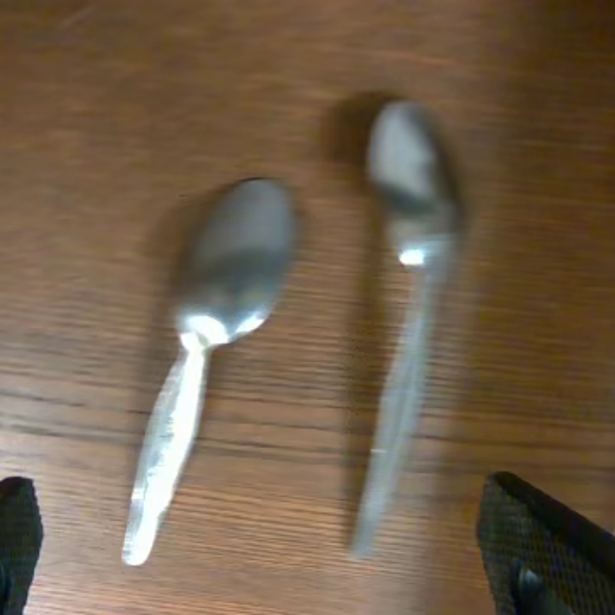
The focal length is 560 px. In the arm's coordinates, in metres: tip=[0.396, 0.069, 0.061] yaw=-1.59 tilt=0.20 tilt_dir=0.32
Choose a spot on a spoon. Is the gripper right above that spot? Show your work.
Spoon: pixel (240, 257)
Where the gripper would land: (276, 359)
Error right in the picture ~ -0.011 m
Error up in the picture ~ 0.030 m
Picture right, in the arm's axes = (cos(yaw), sin(yaw)) = (cos(-1.59), sin(-1.59)) = (-0.019, -1.000)
Picture up, in the arm's axes = (-sin(yaw), cos(yaw)) = (1.000, -0.019)
Move = error right * picture right + error up * picture up = -0.011 * (-0.019, -1.000) + 0.030 * (1.000, -0.019) = (0.030, 0.010) m
New position = tip + move = (0.396, 0.069) + (0.030, 0.010) = (0.426, 0.079) m
Distance to move = sqrt(0.030**2 + 0.010**2) = 0.032 m
Lined up (within 0.02 m)? 0.032 >= 0.02, so no
